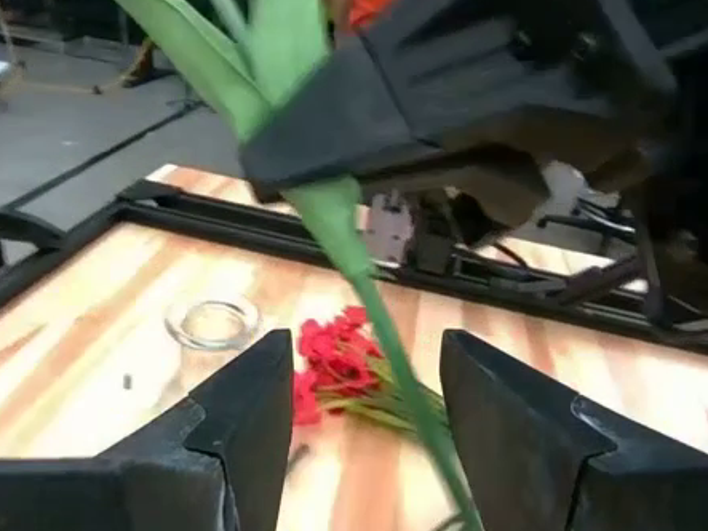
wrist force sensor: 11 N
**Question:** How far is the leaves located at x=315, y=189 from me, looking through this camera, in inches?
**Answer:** Around 4.5 in.

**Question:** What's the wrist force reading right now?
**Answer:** 11 N

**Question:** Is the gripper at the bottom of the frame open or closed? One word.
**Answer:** Open

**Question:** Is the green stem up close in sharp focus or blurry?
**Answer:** blurry

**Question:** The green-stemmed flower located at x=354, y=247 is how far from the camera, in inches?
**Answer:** Around 4.6 in.

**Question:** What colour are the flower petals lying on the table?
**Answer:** pinkish red

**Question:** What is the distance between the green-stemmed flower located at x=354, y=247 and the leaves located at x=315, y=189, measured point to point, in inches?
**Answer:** Around 0.6 in.

